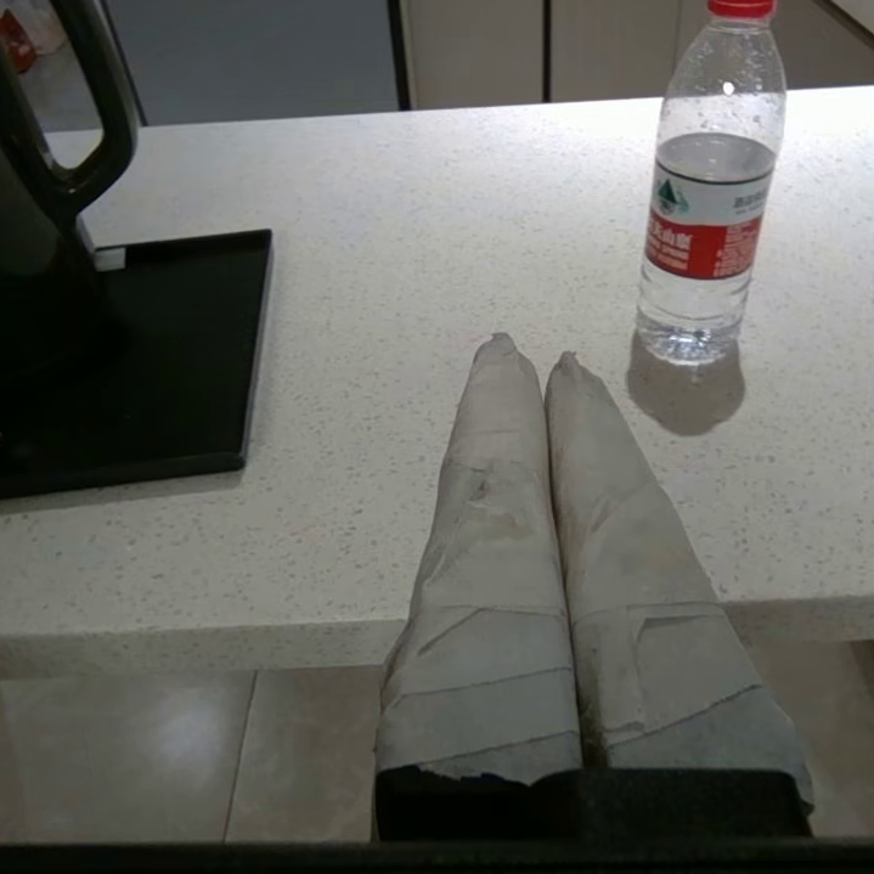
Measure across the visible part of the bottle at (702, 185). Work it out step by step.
Actual size ≈ 5.9 cm
Endpoints: (651, 180), (768, 193)
Apparent size = √((768 - 651)² + (193 - 180)²) = 118 px
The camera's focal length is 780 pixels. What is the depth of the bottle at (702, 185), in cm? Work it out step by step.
Distance from the camera = focal length × actual size / apparent size = 780 × 5.9 / 118 = 39.0 cm
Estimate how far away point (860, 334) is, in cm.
47.3
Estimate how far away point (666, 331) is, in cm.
45.1
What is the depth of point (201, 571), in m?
0.372
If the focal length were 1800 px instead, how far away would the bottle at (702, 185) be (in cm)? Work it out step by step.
Distance from the camera = focal length × actual size / apparent size = 1800 × 5.9 / 118 = 90.0 cm
